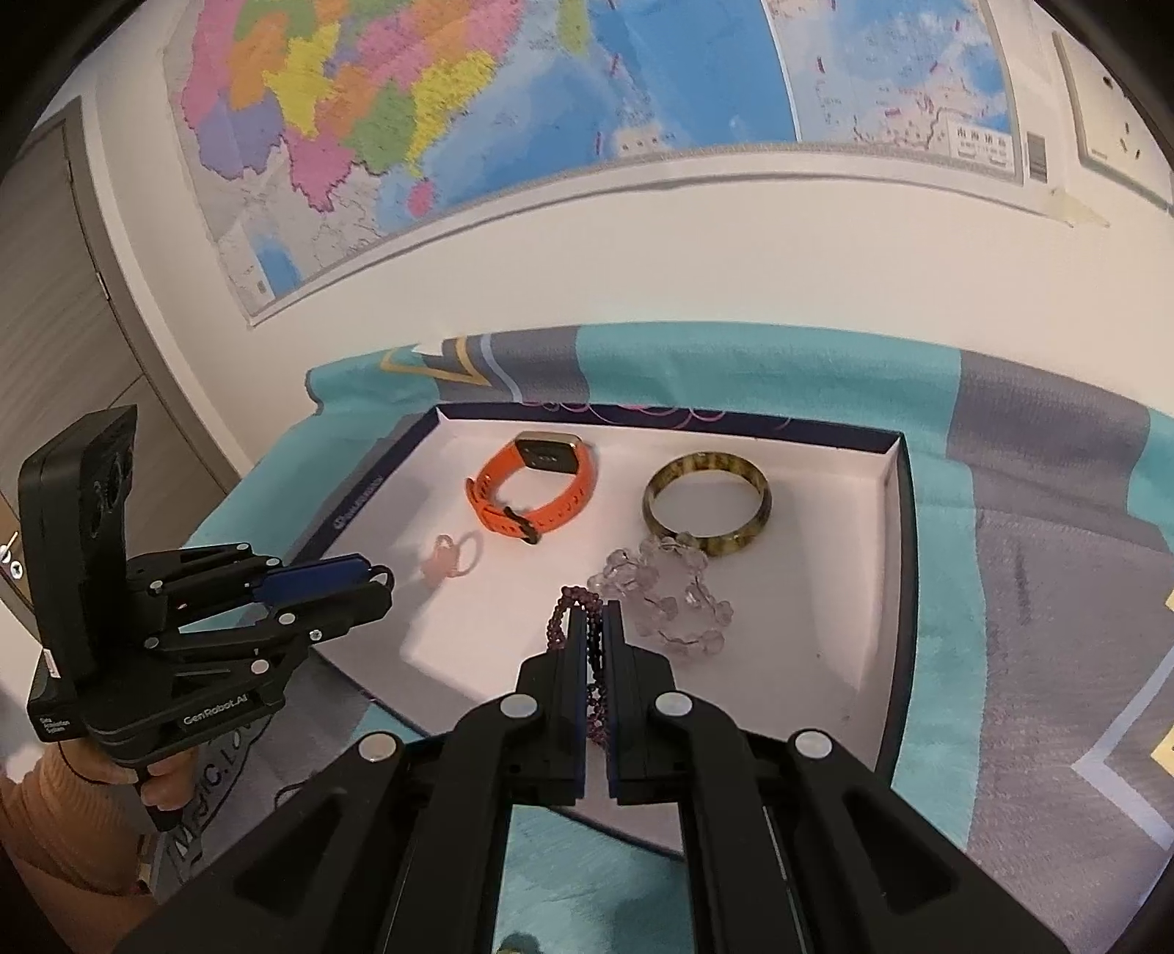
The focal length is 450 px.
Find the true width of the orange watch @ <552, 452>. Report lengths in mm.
67 mm
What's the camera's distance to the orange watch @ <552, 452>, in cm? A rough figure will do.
25 cm
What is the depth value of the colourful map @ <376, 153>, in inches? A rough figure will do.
10 in
